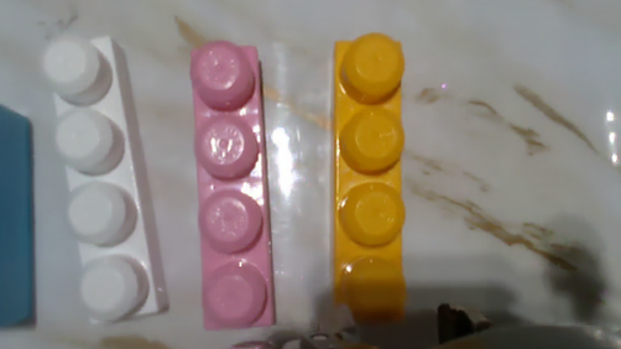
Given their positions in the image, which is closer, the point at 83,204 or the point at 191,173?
the point at 83,204

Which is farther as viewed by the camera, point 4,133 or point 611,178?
point 611,178

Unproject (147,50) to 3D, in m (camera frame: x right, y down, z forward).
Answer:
(-0.081, -0.062, 0.280)

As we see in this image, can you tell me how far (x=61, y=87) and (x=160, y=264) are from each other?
0.299ft

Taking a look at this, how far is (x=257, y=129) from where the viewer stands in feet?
0.84

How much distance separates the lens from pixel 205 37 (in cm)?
28.1

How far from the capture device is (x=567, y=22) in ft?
0.94

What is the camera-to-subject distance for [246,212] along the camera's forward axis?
0.780 feet

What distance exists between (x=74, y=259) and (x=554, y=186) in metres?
0.24

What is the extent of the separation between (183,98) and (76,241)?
0.09 metres

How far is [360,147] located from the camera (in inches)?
9.46

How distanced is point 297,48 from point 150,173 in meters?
0.10

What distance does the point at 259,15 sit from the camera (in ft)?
0.93

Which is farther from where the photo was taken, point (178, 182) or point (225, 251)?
point (178, 182)

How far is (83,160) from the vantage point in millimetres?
237

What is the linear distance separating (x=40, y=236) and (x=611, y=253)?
0.28 metres

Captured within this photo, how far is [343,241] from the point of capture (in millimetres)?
253

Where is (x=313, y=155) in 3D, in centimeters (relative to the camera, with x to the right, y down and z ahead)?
(0.2, -0.9, 27.8)

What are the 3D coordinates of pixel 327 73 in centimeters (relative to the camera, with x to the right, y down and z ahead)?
(0.8, -5.0, 28.1)

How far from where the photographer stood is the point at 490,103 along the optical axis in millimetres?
283

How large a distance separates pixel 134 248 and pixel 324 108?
0.11 metres
